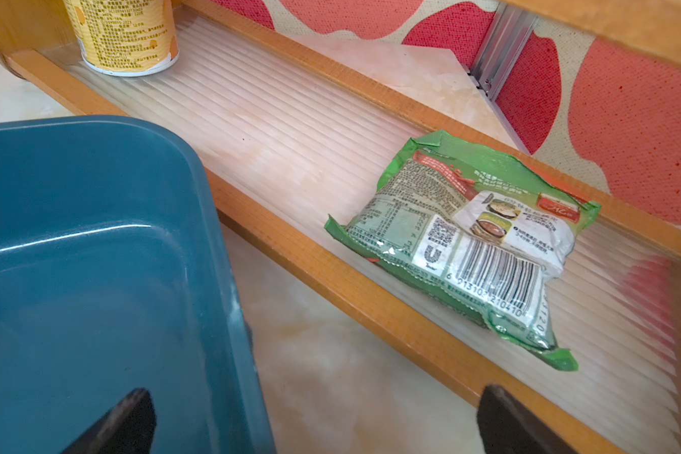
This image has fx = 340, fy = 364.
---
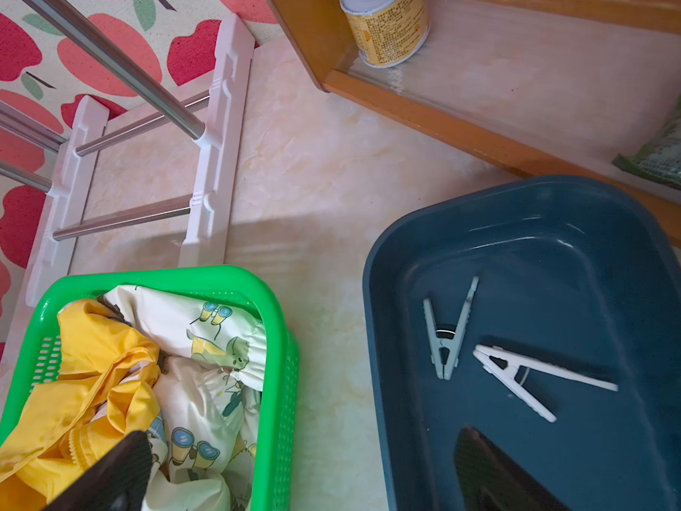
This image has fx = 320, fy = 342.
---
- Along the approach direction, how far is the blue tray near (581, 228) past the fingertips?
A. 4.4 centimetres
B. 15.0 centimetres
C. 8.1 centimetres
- B
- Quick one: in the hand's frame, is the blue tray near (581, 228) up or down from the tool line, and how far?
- 1.0 centimetres up
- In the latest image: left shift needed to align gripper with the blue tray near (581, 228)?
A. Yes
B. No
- B
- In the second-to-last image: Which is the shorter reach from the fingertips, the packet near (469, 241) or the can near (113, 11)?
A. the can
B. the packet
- B
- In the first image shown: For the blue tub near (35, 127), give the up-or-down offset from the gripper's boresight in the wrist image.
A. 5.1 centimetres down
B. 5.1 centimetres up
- B
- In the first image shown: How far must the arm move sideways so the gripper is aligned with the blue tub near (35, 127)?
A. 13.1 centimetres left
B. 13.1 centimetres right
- A
